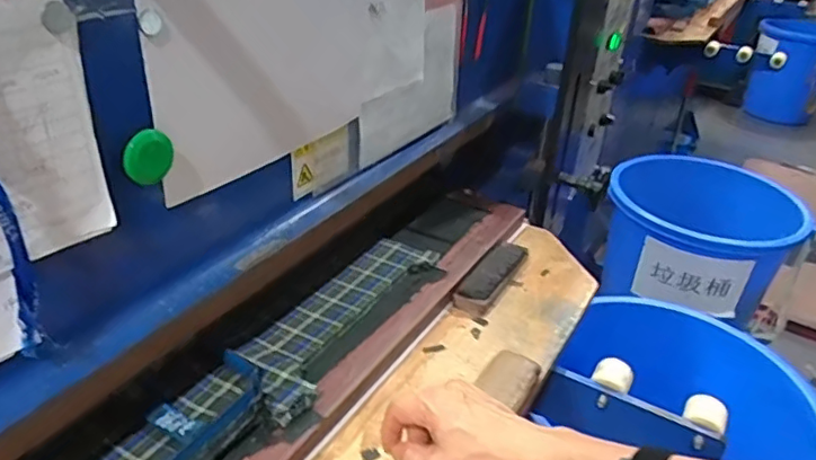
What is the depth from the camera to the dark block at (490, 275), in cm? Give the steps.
Opposite edges: (514, 243), (464, 311)
Actual size parallel to the image plane ≈ 10.6 cm
Size in the image = √((514 - 464)² + (311 - 243)²) = 84 px
Focal length ≈ 630 px
Depth = focal length × actual size / size in the image = 630 × 10.6 / 84 = 79.5 cm
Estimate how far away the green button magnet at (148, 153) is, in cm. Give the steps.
Opposite edges: (148, 128), (148, 185)
Actual size parallel to the image plane ≈ 4.1 cm
Size in the image = 185 - 128 = 57 px
Depth = focal length × actual size / size in the image = 630 × 4.1 / 57 = 45.3 cm
